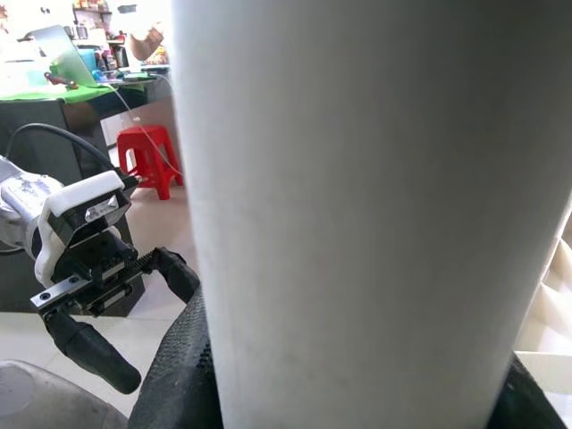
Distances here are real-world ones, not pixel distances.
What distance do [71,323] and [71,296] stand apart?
19 mm

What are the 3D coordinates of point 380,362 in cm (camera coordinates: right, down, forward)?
(1.4, 2.2, 5.3)

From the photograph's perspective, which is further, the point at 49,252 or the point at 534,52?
the point at 49,252

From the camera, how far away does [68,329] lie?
0.24m

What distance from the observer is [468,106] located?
3.9 centimetres

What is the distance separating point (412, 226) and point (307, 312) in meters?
0.02

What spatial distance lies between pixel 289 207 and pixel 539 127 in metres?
0.03

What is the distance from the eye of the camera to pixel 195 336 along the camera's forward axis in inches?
2.64

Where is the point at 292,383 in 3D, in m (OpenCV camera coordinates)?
(0.001, 0.027, 0.057)

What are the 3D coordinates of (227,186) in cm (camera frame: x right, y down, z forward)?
(-0.8, -0.3, 4.8)

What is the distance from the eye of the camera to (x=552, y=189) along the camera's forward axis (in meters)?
0.04

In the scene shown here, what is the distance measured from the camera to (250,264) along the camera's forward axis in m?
0.05

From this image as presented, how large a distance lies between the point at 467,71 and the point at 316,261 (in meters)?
0.03

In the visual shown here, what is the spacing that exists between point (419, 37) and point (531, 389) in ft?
0.20

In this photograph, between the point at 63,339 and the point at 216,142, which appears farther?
the point at 63,339

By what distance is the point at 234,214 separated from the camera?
1.94 inches

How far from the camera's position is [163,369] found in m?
0.06

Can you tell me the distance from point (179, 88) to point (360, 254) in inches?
1.27

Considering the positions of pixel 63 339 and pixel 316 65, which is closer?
pixel 316 65

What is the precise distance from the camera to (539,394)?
0.06m

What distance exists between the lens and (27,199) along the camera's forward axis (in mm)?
296
